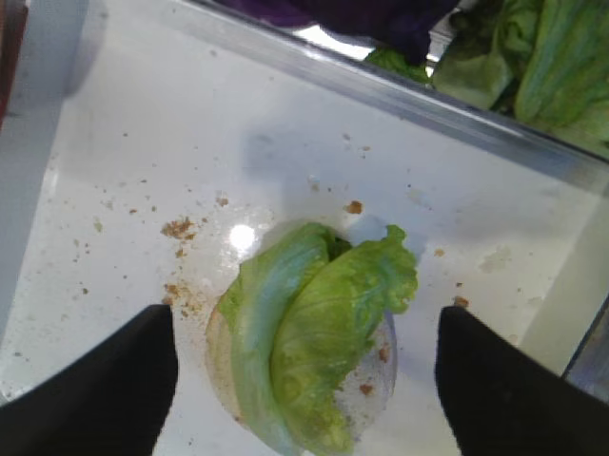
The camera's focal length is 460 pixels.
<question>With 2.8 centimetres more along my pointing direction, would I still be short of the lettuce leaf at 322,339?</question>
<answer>yes</answer>
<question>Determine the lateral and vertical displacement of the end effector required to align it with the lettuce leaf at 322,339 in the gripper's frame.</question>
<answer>right 0.6 centimetres and down 4.0 centimetres</answer>
